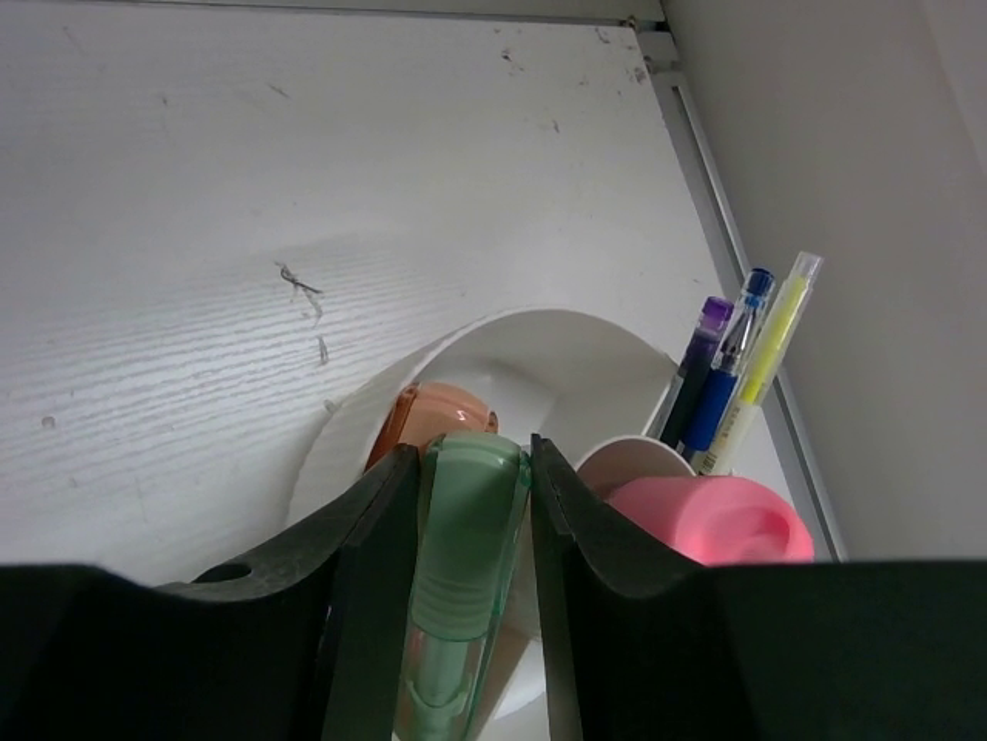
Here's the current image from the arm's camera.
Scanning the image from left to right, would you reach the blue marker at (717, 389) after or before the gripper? After
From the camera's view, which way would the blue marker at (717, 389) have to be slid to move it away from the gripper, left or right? Right
